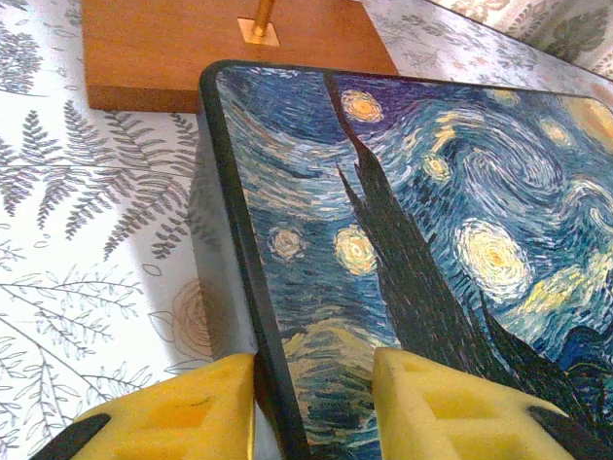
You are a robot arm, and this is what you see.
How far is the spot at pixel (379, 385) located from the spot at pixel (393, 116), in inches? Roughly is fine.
4 in.
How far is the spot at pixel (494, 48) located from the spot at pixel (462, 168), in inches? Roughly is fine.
14 in.
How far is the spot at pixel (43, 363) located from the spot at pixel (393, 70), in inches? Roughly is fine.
11 in.
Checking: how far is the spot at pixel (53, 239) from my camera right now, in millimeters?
167 mm.
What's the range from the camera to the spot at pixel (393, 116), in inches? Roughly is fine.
6 in.
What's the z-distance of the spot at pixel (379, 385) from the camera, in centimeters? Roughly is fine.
8 cm.
